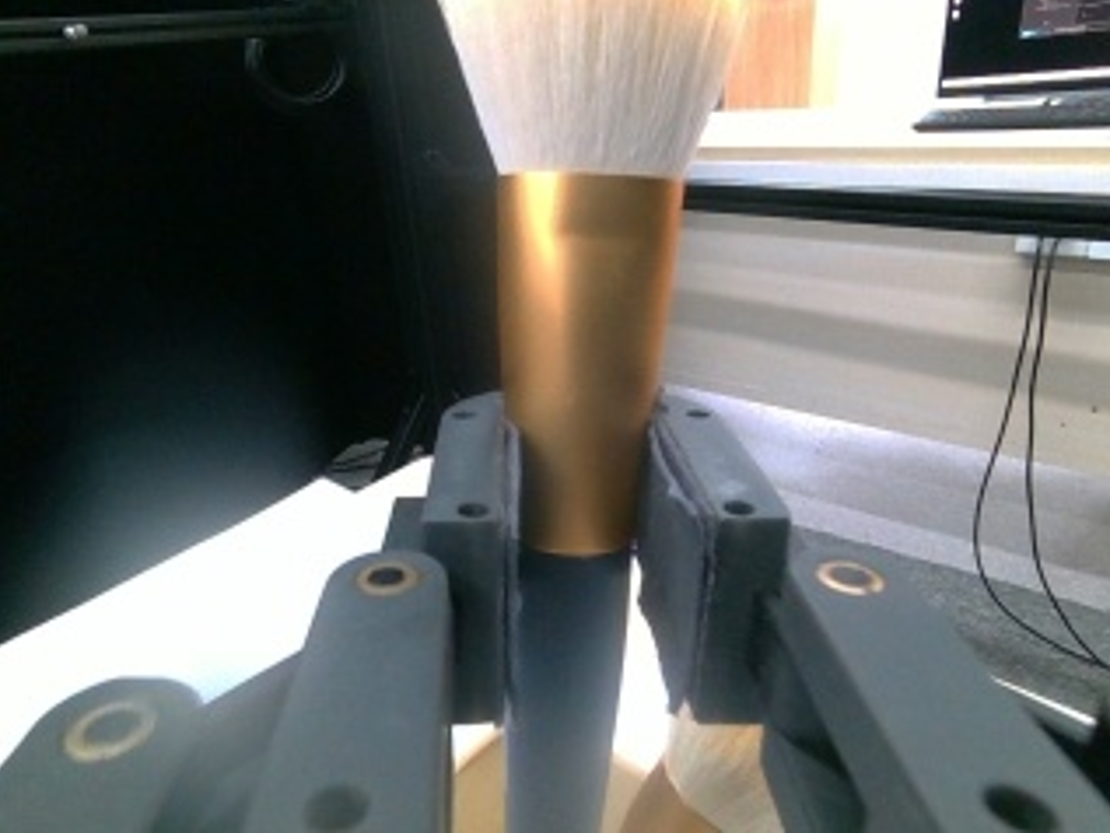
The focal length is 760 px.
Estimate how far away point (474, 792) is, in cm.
19.0
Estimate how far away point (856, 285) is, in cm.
125.5
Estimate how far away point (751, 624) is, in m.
0.07
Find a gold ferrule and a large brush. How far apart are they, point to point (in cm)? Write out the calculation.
Gold ferrule: at (590, 225), depth ≈ 7.5 cm
Large brush: at (597, 141), depth ≈ 7.5 cm
Offset in the image plane ≈ 0.8 cm
Depth offset = 7.5 − 7.5 = 0.0 cm
Straight-line distance = √(offset in the image plane² + depth offset²) = √(0.8² + 0.0²) = 0.8 cm
